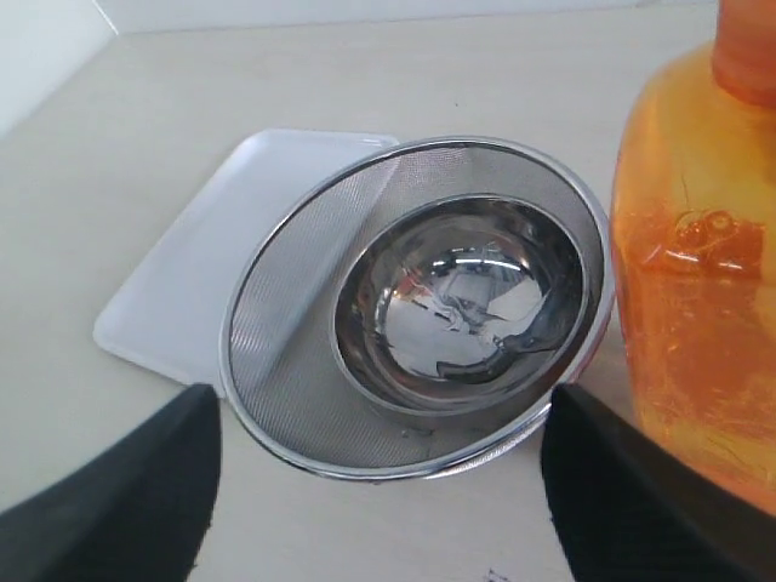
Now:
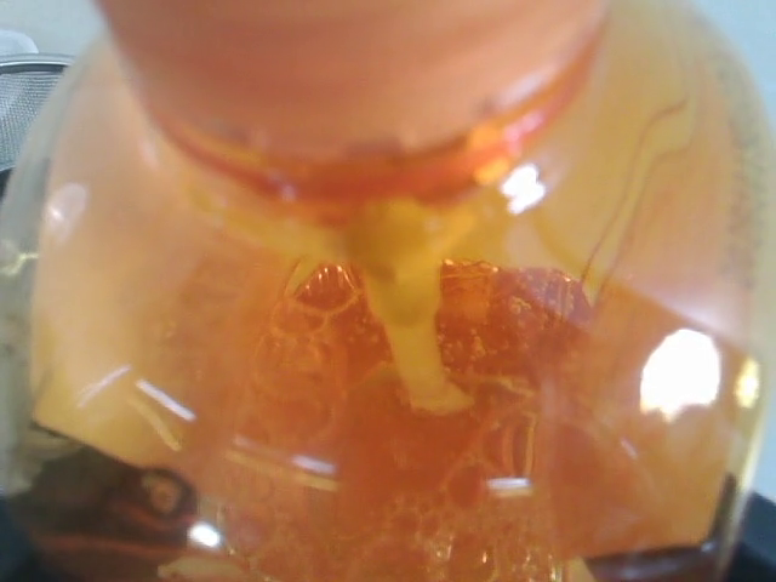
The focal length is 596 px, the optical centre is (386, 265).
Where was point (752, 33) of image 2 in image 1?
out of view
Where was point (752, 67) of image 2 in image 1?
out of view
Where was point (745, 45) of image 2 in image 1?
out of view
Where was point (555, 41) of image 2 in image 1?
out of view
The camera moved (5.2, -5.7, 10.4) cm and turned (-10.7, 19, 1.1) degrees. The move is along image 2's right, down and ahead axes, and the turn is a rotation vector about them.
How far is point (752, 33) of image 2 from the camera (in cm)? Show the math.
Match in image 1: out of view, so can't triangulate
Depth by eye ≈ 31.8 cm
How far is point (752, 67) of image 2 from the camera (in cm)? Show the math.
Match in image 1: out of view, so can't triangulate
Depth by eye ≈ 30.6 cm
